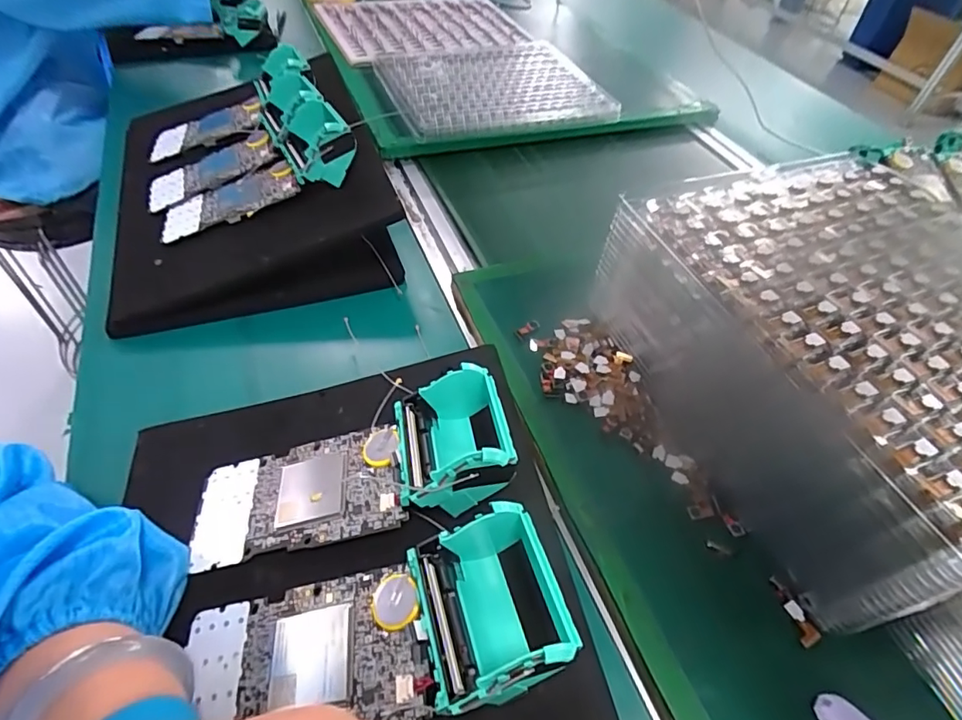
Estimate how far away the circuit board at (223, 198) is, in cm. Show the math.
Edge pixels: (161, 232), (295, 176)
Real size ≈ 13.1 cm
Size in pixels = √((295 - 161)² + (232 - 176)²) = 145 px
Focal length ≈ 520 px
Depth = focal length · real size / size in pixels = 520 · 13.1 / 145 = 47.0 cm
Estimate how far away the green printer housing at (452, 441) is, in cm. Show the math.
Edge pixels: (462, 363), (461, 514)
Real size ≈ 8.2 cm
Size in pixels = √((462 - 461)² + (514 - 363)²) = 151 px
Depth = focal length · real size / size in pixels = 520 · 8.2 / 151 = 28.2 cm
